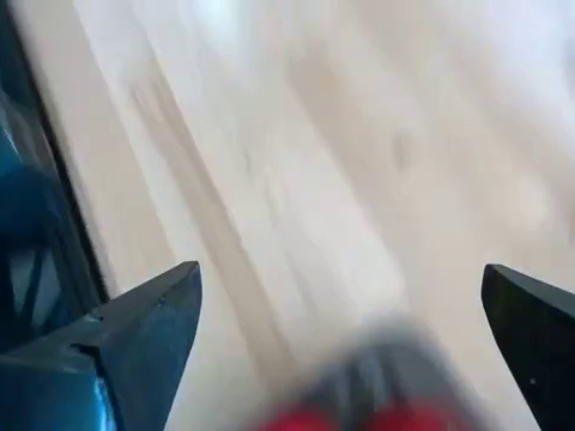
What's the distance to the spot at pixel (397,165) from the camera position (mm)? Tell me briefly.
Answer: Somewhere near 299 mm.
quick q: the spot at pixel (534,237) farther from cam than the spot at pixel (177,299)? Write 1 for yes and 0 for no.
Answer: 1
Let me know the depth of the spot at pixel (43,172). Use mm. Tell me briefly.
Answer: 299 mm.
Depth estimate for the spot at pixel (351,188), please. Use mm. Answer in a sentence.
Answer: The spot at pixel (351,188) sits about 295 mm away.
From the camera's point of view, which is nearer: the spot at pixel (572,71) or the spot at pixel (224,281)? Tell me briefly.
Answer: The spot at pixel (224,281), by the look of it.
